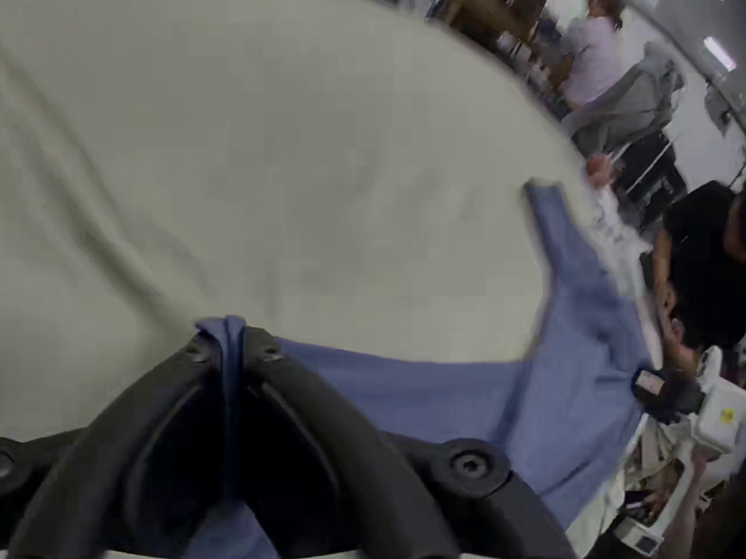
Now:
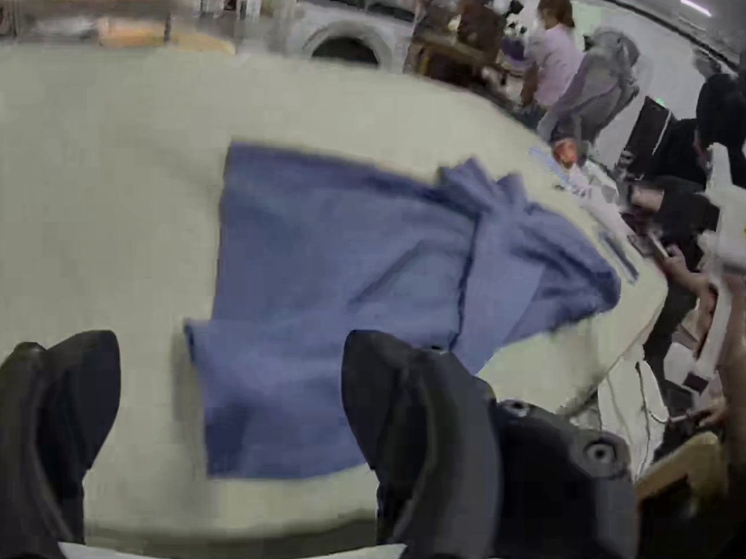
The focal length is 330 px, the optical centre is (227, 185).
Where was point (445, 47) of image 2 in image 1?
[476, 3]
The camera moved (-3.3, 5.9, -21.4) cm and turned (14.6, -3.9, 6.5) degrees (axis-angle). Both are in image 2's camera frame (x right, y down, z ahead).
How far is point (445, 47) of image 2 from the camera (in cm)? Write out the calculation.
Same point in image 1: (476, 3)
Lens distortion: too large to triangulate
Depth by eye ≈ 125.9 cm
